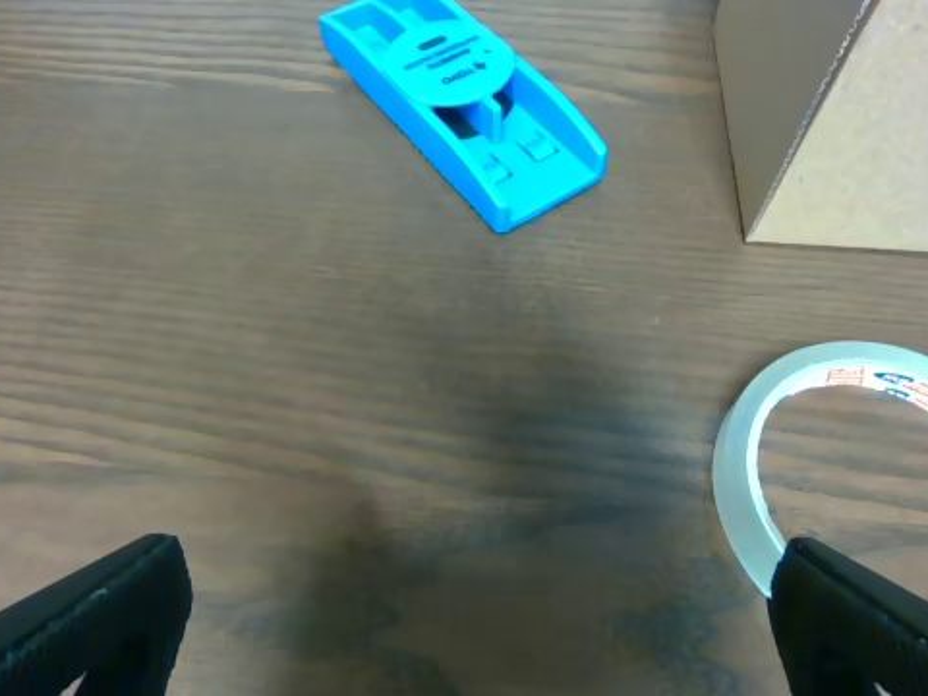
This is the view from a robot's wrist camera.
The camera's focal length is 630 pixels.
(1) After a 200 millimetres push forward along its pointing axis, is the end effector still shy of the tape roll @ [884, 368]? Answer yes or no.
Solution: no
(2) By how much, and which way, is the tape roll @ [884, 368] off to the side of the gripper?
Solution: right: 128 millimetres
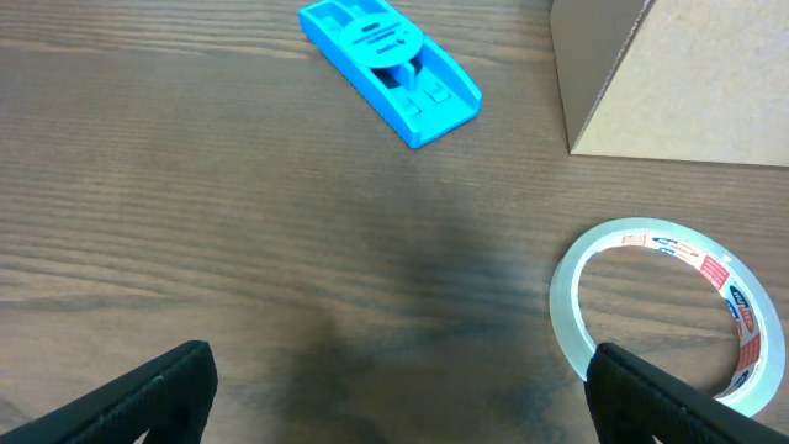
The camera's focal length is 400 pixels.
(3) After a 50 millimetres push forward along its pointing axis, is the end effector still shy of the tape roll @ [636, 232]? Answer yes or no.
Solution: yes
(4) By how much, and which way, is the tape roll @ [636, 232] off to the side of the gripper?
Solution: right: 118 millimetres
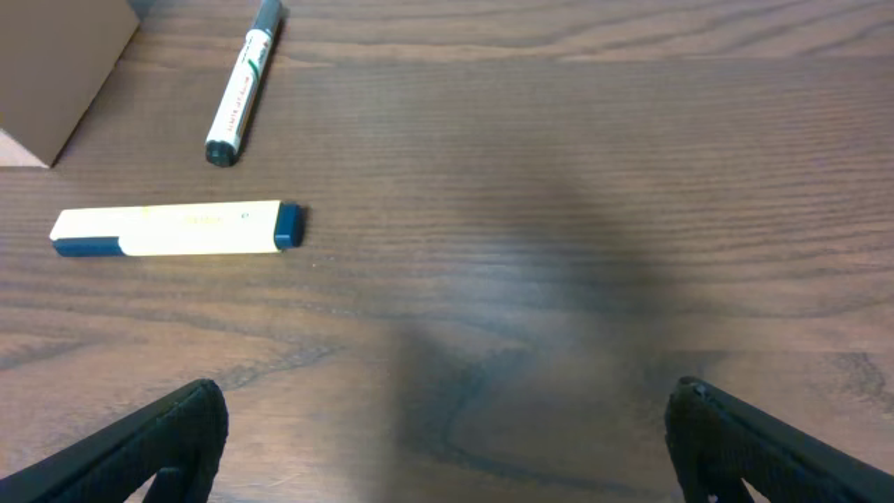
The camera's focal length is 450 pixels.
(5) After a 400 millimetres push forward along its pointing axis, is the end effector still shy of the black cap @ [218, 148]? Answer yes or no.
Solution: no
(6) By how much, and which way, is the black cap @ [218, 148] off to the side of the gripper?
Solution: left: 120 millimetres
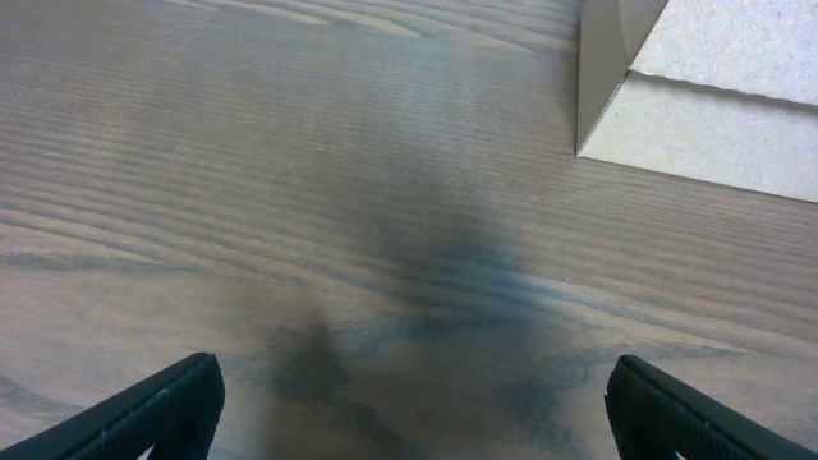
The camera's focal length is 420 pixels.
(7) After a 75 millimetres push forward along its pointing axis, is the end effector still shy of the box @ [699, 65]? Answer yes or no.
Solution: yes
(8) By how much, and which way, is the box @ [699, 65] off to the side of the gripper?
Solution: right: 118 millimetres
